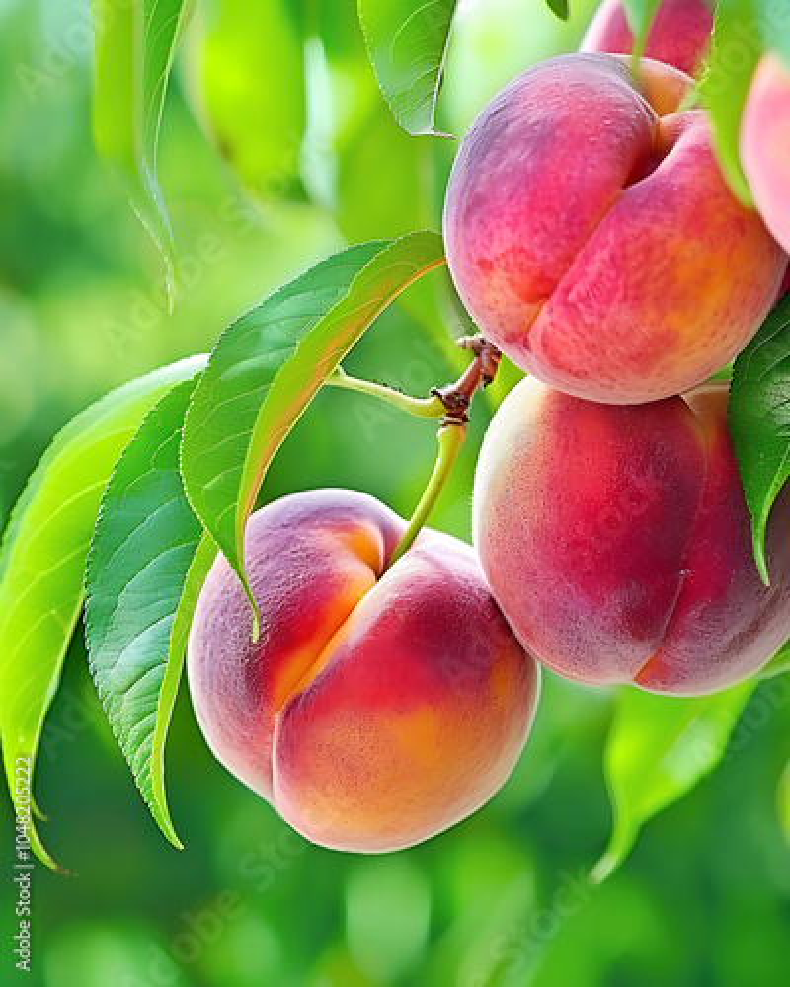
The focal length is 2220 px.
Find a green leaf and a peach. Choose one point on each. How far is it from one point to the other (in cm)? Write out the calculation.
Green leaf: at (145, 593), depth ≈ 44.2 cm
Peach: at (358, 676), depth ≈ 45.0 cm
Gap in the image plane ≈ 4.6 cm
Depth gap = 45.0 − 44.2 = 0.8 cm
Distance = √(gap in the image plane² + depth gap²) = √(4.6² + 0.8²) = 4.7 cm
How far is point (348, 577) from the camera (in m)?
0.46
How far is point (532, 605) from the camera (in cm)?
43.0
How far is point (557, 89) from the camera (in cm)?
37.5
